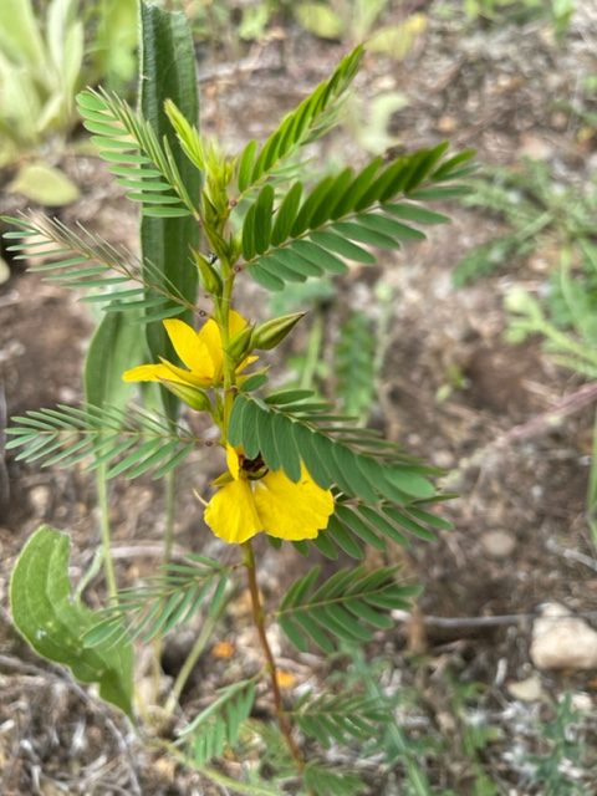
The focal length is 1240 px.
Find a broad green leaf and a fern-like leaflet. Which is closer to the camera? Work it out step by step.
Broad green leaf: pixel (65, 620), depth ≈ 33.7 cm
Fern-like leaflet: pixel (343, 218), depth ≈ 22.4 cm
Compare the depths: 22.4 < 33.7
Answer: fern-like leaflet
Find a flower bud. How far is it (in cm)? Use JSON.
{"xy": [274, 331], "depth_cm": 24.6}
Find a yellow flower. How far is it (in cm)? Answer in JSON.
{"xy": [192, 355], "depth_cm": 24.9}
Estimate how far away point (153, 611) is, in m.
0.279
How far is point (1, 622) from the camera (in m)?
0.445
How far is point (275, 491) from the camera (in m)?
0.254
